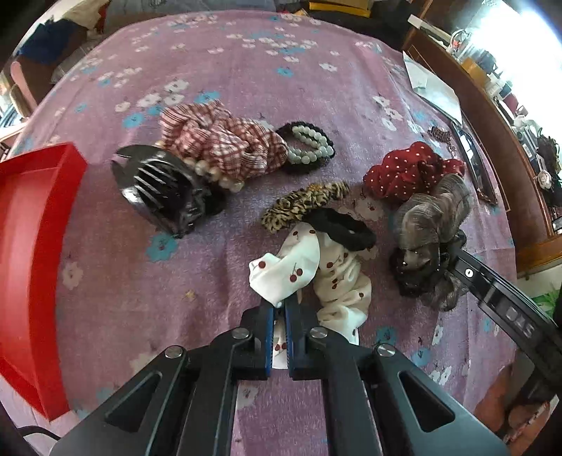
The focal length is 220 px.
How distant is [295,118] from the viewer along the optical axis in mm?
183

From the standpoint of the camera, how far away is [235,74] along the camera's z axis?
19.5 cm

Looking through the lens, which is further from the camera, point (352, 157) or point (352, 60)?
point (352, 60)

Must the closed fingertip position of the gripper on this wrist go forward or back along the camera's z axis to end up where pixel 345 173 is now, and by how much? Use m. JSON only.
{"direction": "forward", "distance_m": 0.041}

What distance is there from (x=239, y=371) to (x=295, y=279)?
0.156 ft

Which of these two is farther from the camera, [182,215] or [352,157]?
[352,157]

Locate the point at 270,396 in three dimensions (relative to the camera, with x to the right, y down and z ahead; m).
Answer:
(-0.006, 0.104, 0.110)

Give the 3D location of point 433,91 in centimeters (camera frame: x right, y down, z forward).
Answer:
(30.9, -28.8, 27.7)

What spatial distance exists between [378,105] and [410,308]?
0.784 ft

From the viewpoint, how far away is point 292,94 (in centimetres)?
19.5

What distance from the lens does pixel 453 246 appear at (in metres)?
0.12

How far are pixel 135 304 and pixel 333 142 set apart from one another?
0.21 m

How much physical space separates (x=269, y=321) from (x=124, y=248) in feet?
0.37

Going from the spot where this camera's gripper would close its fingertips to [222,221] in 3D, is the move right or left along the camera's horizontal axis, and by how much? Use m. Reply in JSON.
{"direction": "left", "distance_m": 0.038}

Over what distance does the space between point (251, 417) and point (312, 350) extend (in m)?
0.09

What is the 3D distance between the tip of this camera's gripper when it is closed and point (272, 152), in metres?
0.09

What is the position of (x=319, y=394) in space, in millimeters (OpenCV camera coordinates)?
(27, 108, 114)

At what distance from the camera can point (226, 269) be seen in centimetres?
13.2

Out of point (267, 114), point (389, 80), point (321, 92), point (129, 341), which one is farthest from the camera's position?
point (389, 80)

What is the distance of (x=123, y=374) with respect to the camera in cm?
9.4

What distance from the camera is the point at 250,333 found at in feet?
0.25

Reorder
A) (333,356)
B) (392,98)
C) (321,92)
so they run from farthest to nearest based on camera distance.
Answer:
1. (392,98)
2. (321,92)
3. (333,356)

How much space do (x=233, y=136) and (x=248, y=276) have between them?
3.42 inches

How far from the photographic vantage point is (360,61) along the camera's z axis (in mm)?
262

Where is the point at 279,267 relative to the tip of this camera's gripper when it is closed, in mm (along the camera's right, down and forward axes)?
(0, -20, -36)

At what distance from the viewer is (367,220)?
0.529ft

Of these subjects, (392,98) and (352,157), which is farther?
(392,98)
